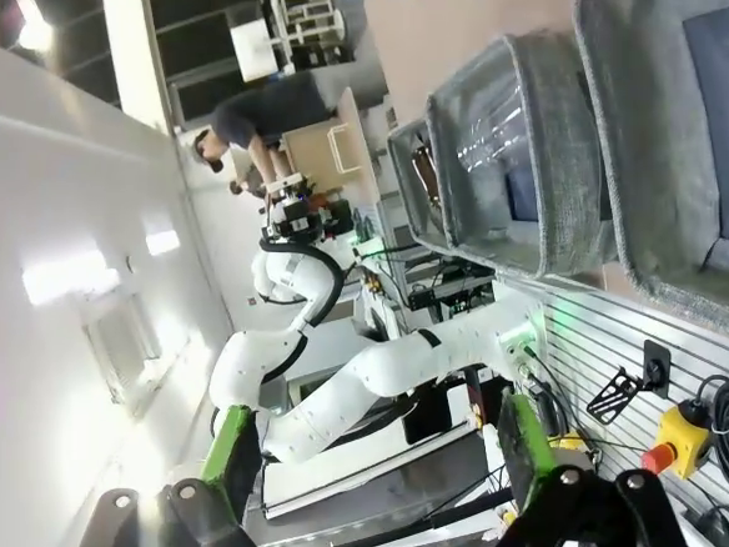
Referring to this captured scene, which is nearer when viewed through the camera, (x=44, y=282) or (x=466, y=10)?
(x=466, y=10)

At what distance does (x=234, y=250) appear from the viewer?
5.448m

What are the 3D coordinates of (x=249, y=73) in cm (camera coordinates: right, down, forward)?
(-120.6, -210.5, 431.3)

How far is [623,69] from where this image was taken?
0.852 feet

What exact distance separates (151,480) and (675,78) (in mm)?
3136

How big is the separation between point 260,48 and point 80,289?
313.4 cm

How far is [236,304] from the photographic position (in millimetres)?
5552

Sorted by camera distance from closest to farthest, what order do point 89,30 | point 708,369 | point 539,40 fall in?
point 539,40, point 708,369, point 89,30

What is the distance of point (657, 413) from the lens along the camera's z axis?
1.866 ft

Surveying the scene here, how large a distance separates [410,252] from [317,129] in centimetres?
82.6

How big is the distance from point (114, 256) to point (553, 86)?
337.7 centimetres

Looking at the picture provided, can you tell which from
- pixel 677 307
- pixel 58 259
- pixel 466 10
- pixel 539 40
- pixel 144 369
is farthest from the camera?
pixel 144 369

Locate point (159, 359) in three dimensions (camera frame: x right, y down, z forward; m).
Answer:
(-1.636, 0.670, 3.295)

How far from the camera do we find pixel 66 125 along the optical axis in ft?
8.571

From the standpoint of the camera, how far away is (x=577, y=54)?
333 millimetres

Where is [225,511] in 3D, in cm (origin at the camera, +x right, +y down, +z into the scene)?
(-3.4, 5.8, 9.6)

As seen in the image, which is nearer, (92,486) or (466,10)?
(466,10)

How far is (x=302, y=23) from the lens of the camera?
13.709ft

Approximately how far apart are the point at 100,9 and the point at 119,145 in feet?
8.090

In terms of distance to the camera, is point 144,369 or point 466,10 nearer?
point 466,10

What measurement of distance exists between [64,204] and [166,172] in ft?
7.781

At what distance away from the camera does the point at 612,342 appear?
2.196ft

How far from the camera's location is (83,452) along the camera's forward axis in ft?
6.391
